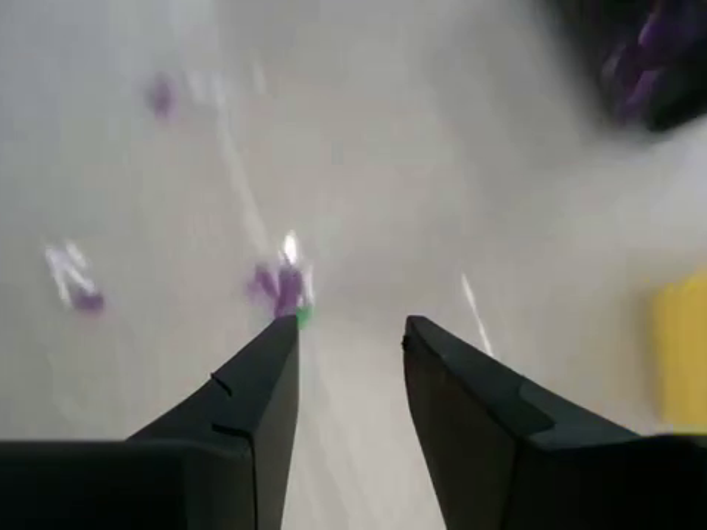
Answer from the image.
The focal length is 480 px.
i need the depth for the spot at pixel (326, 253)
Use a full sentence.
The distance between the lens and the spot at pixel (326, 253) is 31.8 cm.
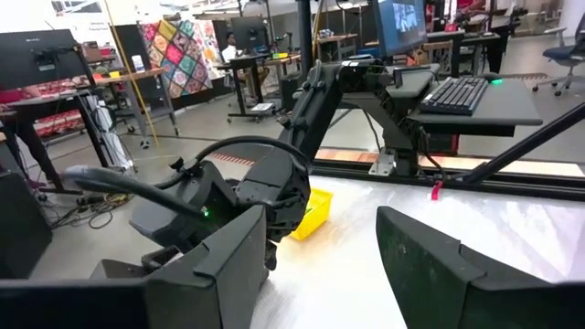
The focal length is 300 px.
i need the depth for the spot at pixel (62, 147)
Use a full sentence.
The distance between the lens and the spot at pixel (62, 147) is 448.5 cm.
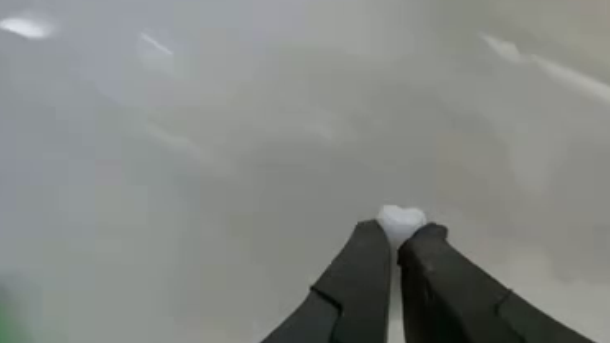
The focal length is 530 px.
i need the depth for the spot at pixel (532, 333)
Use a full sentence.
The distance between the lens and the spot at pixel (532, 333) is 6.2 cm.
